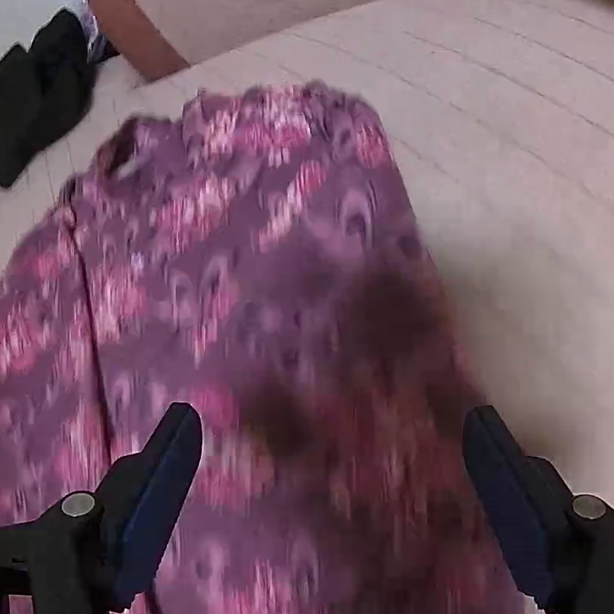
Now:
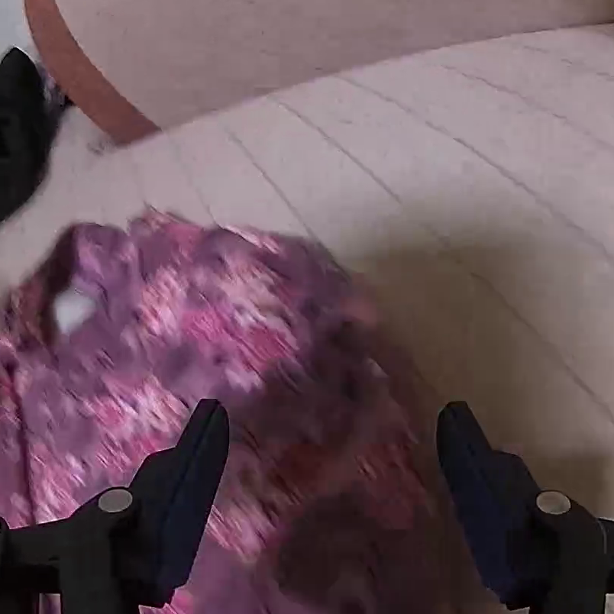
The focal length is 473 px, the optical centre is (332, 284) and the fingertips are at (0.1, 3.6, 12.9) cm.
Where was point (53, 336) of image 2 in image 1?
[122, 185]
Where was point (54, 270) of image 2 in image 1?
[118, 146]
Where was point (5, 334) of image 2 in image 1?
[71, 201]
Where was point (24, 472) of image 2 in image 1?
[85, 290]
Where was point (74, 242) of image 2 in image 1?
[133, 129]
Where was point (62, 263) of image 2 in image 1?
[123, 143]
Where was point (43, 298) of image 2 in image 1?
[112, 163]
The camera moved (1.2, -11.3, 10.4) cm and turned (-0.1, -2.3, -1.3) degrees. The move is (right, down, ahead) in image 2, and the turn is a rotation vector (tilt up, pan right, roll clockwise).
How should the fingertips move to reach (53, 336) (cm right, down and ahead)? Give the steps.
In image 1: (122, 185)
Lens distortion: too large to triangulate
Depth ≈ 24.5 cm
Right of the camera ≈ -16.6 cm
Down from the camera ≈ 3.1 cm
Offset = (right, down, depth) - fingertips = (-16.6, 3.1, 24.5) - (0.1, 3.6, 12.9) = (-16.7, -0.5, 11.6) cm
Would closing now pinch that exact spot? no
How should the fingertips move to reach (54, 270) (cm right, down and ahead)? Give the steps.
In image 1: (118, 146)
Lens distortion: too large to triangulate
Depth ≈ 25.6 cm
Right of the camera ≈ -17.2 cm
Down from the camera ≈ -0.8 cm
Offset = (right, down, depth) - fingertips = (-17.2, -0.8, 25.6) - (0.1, 3.6, 12.9) = (-17.3, -4.4, 12.7) cm
Would closing now pinch that exact spot? no
